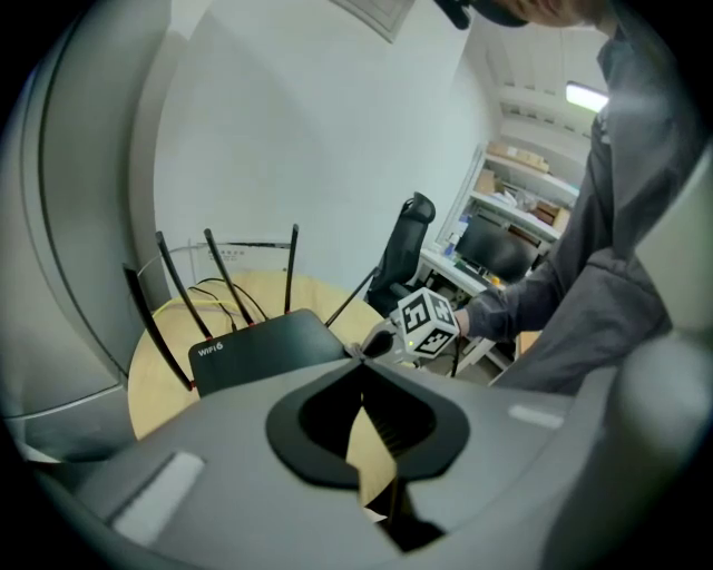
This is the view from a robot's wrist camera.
the point at x=505, y=354 distance to camera	142 centimetres.
the point at x=401, y=187 camera distance	69 centimetres.
estimated 3D distance, the point at x=401, y=187 to the point at x=394, y=141	20 centimetres.
viewer distance to the point at x=281, y=276	51 centimetres.
the point at x=396, y=350 depth	28 centimetres.
the point at x=355, y=428 z distance from camera	23 centimetres.
the point at x=394, y=141 depth value	53 centimetres.
